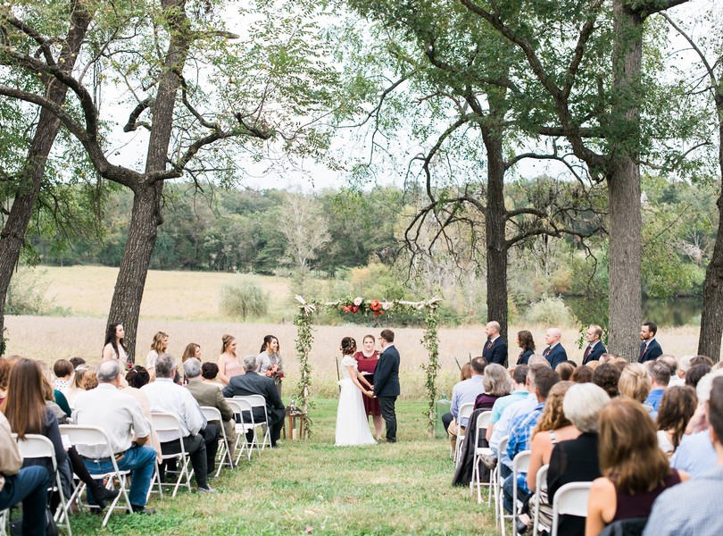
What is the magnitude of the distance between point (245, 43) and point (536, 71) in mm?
4595

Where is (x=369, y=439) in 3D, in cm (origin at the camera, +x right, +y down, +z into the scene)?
(11, 258, 1241)

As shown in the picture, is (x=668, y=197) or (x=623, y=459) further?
(x=668, y=197)

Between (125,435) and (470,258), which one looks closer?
(125,435)

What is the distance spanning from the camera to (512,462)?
19.4 feet

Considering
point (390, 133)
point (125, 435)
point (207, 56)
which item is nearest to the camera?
point (125, 435)

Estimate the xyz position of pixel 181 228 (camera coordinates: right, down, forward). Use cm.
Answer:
(-1318, -291, 6056)

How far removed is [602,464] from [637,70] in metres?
10.1

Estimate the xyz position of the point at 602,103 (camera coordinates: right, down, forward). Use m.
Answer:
(3.28, -2.24, 11.23)

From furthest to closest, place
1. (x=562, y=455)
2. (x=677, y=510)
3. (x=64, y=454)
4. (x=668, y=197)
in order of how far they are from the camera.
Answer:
(x=668, y=197)
(x=64, y=454)
(x=562, y=455)
(x=677, y=510)

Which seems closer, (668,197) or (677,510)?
(677,510)

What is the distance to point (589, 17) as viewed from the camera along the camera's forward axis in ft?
35.4

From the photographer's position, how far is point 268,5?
42.3ft

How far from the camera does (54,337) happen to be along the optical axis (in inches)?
1182

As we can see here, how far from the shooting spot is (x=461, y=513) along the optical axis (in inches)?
261

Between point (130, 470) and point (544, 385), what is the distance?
135 inches

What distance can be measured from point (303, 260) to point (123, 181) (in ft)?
132

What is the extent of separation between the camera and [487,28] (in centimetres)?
1380

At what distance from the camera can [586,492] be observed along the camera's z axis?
4262mm

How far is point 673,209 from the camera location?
60.0ft

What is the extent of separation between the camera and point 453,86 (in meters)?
12.4

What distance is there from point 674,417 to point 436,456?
6.17 meters

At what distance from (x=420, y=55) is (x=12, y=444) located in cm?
1332
